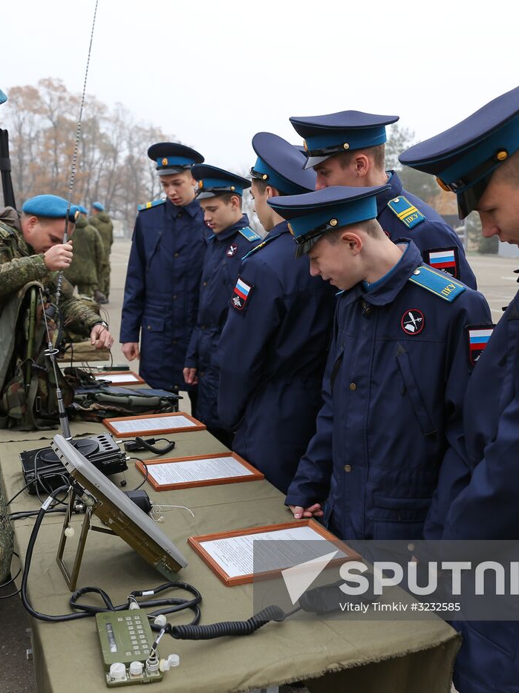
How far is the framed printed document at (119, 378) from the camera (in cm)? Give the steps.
Endpoints: (95, 379), (141, 378)
Physical size ≈ 28.8 cm
Size in the image = sqrt((141 - 95)^2 + (379 - 378)^2) = 46 px
Focal length ≈ 720 px
Depth = focal length * physical size / size in the image = 720 * 28.8 / 46 = 450.8 cm
